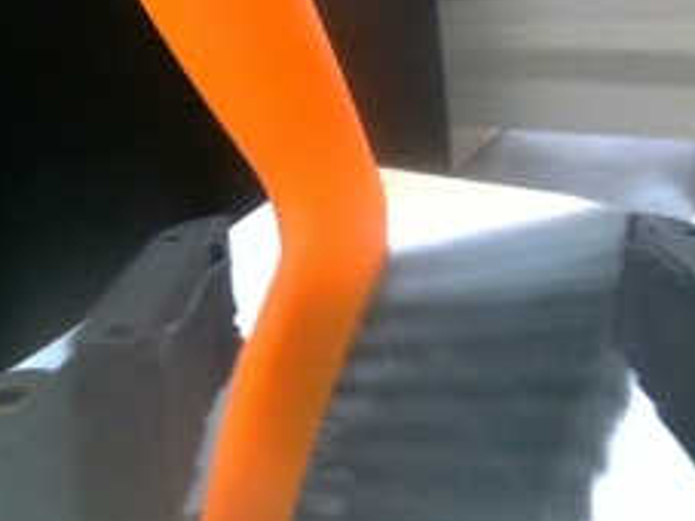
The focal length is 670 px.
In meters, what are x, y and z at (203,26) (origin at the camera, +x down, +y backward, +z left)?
(-0.026, -0.074, 0.016)

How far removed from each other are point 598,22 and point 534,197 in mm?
995

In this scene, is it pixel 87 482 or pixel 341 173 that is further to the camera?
pixel 341 173

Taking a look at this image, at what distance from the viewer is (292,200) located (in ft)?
0.277

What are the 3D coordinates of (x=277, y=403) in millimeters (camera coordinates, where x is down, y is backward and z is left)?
(19, -91, 9)

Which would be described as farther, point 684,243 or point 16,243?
point 16,243

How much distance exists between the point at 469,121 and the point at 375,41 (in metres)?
0.518

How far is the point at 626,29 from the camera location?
1.313m

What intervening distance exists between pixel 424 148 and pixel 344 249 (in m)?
1.277

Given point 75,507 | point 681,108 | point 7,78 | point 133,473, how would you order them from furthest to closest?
point 681,108 > point 7,78 > point 133,473 > point 75,507

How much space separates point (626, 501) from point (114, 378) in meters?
0.256

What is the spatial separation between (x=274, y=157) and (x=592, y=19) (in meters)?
1.452

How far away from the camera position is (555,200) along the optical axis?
0.516m

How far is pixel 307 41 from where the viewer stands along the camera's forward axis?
7.8 centimetres

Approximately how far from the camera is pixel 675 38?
126.5 cm

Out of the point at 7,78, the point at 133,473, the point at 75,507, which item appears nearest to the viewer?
the point at 75,507

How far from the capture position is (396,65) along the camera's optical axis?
1.235 metres

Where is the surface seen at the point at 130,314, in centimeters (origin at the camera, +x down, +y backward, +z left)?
(0.6, -8.1, 2.6)

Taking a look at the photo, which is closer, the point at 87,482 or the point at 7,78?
the point at 87,482

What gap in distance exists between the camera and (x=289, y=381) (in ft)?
0.297

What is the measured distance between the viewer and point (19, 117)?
1.107 meters

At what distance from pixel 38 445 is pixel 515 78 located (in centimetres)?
156.9

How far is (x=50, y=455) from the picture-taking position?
0.063m
